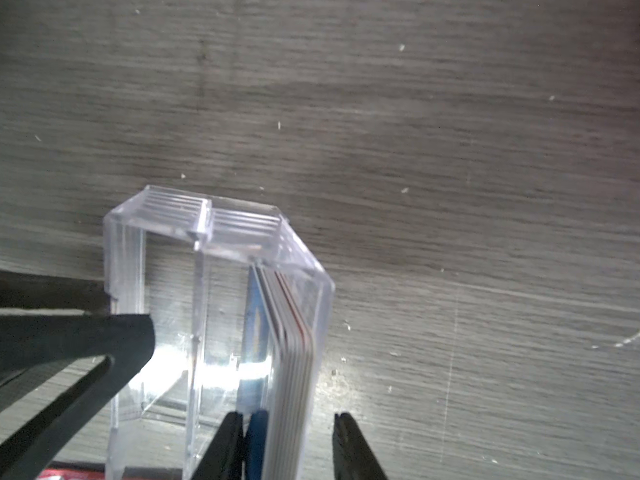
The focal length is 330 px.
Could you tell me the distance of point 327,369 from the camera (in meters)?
0.14

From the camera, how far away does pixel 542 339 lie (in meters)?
0.14

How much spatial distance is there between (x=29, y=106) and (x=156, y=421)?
0.479 ft

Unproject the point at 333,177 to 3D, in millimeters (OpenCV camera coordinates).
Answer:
(4, -23, 128)

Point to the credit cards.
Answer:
(293, 377)

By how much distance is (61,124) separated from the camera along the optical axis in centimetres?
12.9

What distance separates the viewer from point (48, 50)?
12.3 centimetres

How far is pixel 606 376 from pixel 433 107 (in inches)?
4.73

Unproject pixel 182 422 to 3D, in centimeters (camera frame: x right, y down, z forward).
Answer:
(-6.8, 8.4, 15.4)

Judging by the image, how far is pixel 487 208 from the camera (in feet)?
0.42

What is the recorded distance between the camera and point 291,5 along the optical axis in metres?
0.12

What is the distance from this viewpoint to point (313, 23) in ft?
0.39

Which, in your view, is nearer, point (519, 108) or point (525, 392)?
point (519, 108)

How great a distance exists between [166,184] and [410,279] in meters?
0.11

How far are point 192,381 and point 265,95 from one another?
119 mm

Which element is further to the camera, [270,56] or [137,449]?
[137,449]

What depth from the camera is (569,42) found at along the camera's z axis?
0.12 metres
